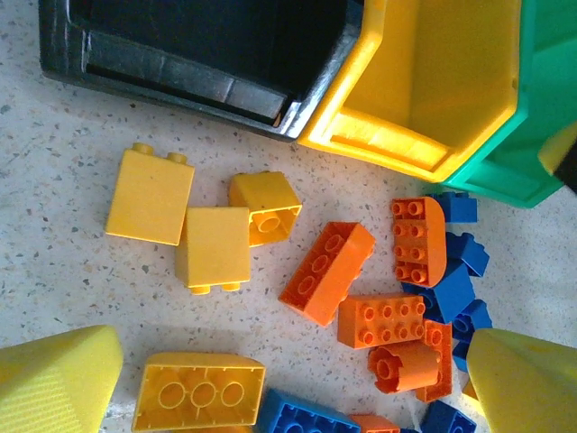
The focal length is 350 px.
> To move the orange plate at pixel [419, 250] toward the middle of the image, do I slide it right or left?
Left
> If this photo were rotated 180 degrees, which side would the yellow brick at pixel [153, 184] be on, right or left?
Right
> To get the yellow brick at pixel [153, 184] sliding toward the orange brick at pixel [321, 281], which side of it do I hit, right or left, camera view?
Left
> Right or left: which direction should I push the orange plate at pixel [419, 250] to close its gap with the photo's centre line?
Left
